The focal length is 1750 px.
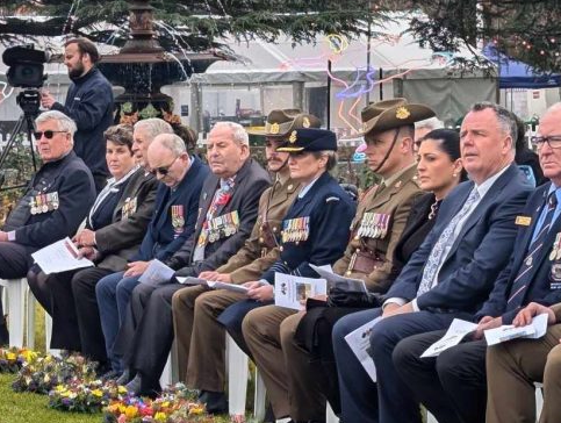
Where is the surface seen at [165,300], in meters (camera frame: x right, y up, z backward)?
(-0.72, -0.55, -10.88)

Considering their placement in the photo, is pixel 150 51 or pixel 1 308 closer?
pixel 1 308

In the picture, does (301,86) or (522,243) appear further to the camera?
(301,86)

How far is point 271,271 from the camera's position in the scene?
10.3 meters

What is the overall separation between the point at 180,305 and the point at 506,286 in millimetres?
3014

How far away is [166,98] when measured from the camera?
17624 mm

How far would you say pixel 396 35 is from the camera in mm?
34480

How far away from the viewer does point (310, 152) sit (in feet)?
32.7

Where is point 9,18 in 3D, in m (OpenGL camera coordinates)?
(-4.68, 3.35, -30.20)

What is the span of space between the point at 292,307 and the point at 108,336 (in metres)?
2.99

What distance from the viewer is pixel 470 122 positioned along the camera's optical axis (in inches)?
334

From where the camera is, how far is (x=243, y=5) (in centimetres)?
2750

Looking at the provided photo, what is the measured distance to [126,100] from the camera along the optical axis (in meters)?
17.7

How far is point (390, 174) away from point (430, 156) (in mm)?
667

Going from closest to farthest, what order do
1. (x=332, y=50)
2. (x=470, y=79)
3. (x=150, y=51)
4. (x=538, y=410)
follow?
(x=538, y=410) < (x=150, y=51) < (x=332, y=50) < (x=470, y=79)

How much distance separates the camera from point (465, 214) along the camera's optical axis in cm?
859

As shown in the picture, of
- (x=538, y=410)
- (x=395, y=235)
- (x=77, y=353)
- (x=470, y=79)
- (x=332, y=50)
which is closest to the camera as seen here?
(x=538, y=410)

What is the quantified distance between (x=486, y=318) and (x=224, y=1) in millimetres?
19423

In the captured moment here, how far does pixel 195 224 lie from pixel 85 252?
114 centimetres

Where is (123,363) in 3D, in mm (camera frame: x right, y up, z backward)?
(-1042, -1008, -11567)

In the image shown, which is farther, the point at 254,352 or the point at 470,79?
the point at 470,79

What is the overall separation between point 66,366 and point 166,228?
1.19 m

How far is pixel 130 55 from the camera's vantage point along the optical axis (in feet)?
55.5
